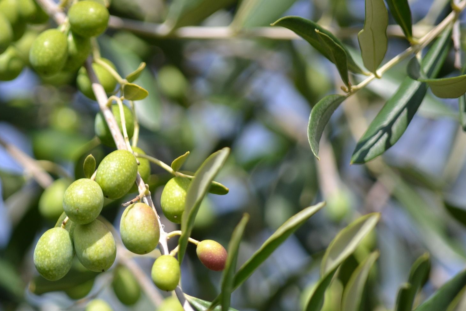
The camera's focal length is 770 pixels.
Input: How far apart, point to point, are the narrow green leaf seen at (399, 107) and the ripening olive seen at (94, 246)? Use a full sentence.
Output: The ripening olive seen at (94, 246) lies at a distance from the narrow green leaf seen at (399, 107) of about 14.0 cm.
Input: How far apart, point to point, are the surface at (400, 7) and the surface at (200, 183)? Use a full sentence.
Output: The surface at (200, 183) lies at a distance from the surface at (400, 7) of about 12.6 cm.
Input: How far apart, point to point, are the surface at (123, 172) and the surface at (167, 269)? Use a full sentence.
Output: The surface at (167, 269) lies at a distance from the surface at (123, 172) of about 3.9 cm.
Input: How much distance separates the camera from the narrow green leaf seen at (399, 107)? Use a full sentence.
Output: From the viewpoint of this photo, the narrow green leaf seen at (399, 107) is 32.0 cm away.
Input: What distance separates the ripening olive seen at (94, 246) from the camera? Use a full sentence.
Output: The distance from the camera to the ripening olive seen at (94, 246) is 28.5 cm.
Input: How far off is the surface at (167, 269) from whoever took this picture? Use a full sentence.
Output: The z-distance from the camera to the surface at (167, 269) is 27.6 cm.
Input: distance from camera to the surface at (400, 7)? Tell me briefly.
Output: The depth of the surface at (400, 7) is 32.4 cm.
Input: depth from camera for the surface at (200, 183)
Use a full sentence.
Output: By my estimate, the surface at (200, 183) is 27.1 cm from the camera.
